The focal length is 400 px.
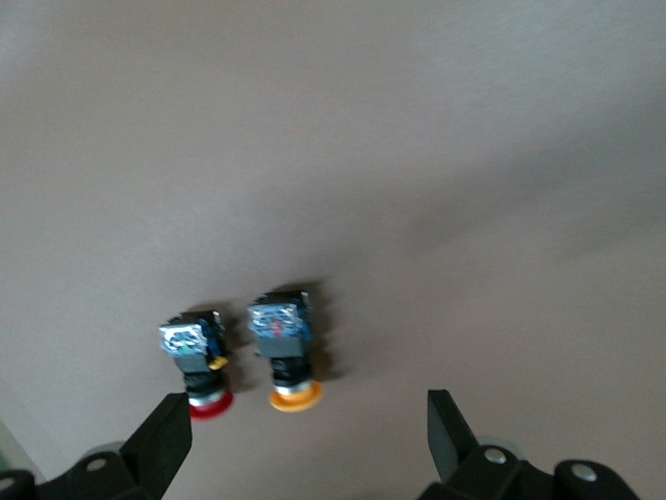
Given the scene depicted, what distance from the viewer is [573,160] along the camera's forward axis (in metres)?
0.235

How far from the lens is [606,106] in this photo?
0.736ft

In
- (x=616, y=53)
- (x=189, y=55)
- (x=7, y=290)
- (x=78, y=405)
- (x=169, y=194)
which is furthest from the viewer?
(x=78, y=405)

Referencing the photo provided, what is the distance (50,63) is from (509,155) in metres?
0.319

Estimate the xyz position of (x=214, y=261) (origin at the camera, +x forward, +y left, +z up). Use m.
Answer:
(0.301, 0.090, -0.008)

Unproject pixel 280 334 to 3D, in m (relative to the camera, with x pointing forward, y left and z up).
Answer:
(0.273, 0.037, -0.056)

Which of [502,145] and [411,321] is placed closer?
[502,145]

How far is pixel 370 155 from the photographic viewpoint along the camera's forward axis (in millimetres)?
258

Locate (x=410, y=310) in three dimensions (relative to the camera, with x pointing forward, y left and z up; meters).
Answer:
(0.281, -0.052, -0.041)

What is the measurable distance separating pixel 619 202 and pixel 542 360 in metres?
0.113

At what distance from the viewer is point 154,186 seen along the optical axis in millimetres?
294

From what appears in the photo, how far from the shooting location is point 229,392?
321mm

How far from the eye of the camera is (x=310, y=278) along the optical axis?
28.9 cm

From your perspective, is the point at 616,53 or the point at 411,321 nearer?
the point at 616,53

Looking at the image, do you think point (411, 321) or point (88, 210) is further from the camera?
point (88, 210)

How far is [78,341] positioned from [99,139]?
0.177 metres

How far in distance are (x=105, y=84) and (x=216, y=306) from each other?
0.580ft

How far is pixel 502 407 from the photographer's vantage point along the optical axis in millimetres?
287

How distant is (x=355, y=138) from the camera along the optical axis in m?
0.257

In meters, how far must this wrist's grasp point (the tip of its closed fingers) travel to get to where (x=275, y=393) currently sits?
0.141

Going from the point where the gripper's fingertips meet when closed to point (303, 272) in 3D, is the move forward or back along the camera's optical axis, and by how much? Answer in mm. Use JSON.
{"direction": "forward", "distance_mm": 125}

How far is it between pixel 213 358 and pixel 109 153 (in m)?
0.169

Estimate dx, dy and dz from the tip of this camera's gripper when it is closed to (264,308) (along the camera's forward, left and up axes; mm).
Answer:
(107, 37, 21)

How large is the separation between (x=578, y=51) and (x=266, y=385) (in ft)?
1.005

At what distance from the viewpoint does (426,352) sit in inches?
11.31

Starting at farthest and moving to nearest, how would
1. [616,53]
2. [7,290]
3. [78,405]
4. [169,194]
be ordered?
[78,405] > [7,290] > [169,194] > [616,53]

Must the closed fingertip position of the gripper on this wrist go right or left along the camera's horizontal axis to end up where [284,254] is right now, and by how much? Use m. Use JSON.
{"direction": "left", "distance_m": 0.025}
